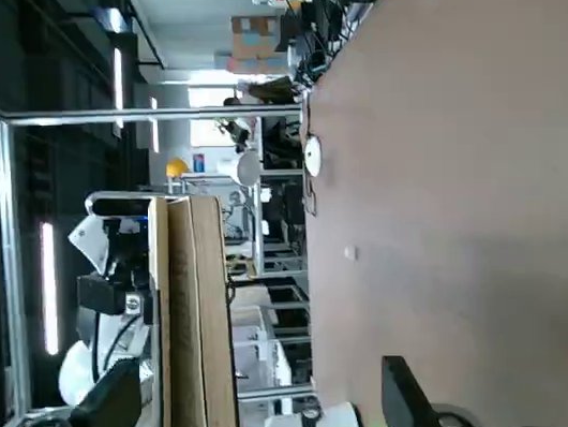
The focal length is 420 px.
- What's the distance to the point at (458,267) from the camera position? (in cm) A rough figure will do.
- 56cm
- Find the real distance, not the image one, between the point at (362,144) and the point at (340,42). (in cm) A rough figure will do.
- 33cm
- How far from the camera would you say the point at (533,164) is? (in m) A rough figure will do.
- 0.41m
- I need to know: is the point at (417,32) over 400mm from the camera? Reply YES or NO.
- YES
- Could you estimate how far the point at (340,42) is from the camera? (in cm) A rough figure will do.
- 109cm
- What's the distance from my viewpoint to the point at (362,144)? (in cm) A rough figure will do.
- 95cm
